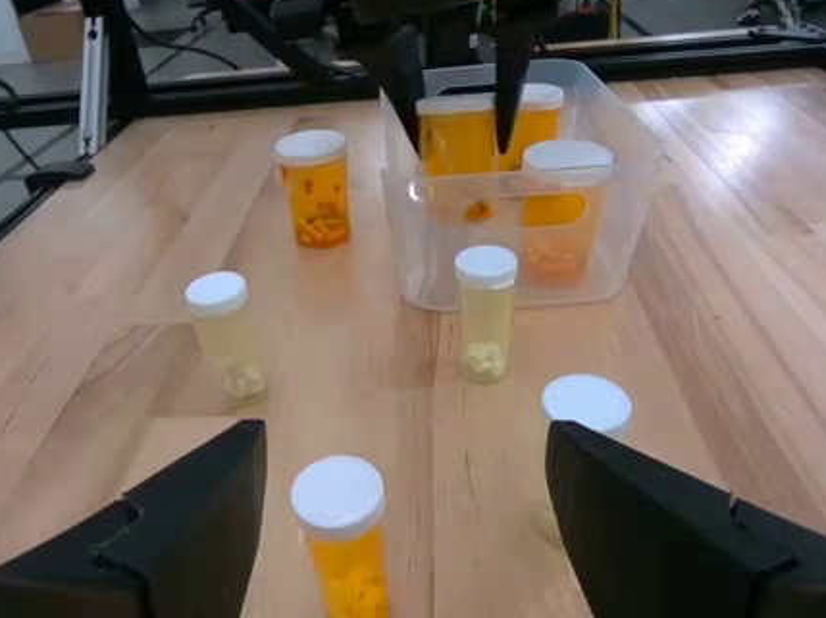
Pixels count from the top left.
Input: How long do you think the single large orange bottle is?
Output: 3 inches
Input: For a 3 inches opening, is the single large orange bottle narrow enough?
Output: yep
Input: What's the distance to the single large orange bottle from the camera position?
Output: 15 inches
